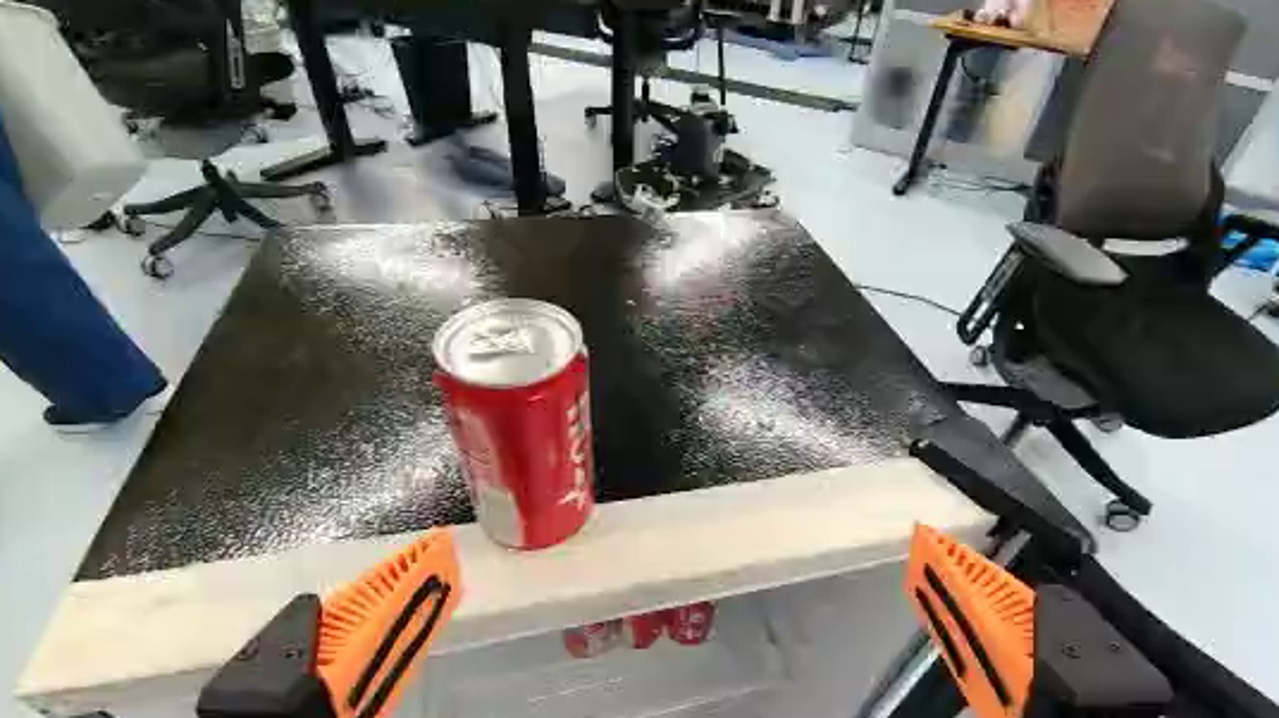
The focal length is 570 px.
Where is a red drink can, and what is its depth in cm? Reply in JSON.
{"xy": [509, 356], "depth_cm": 21.0}
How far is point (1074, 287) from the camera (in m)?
1.155
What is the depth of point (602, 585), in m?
0.253
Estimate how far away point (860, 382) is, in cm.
37.9
